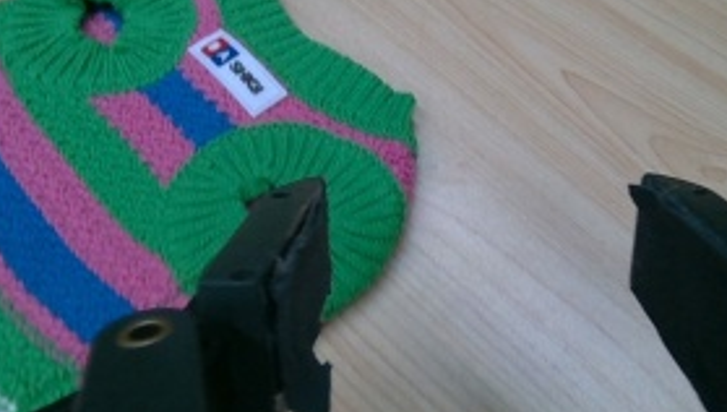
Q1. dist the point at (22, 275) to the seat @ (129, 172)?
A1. Not in frame

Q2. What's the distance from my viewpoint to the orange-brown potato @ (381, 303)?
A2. No orange-brown potato in this image

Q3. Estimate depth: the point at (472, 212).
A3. Roughly 0.176 m

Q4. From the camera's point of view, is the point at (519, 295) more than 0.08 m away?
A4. Yes

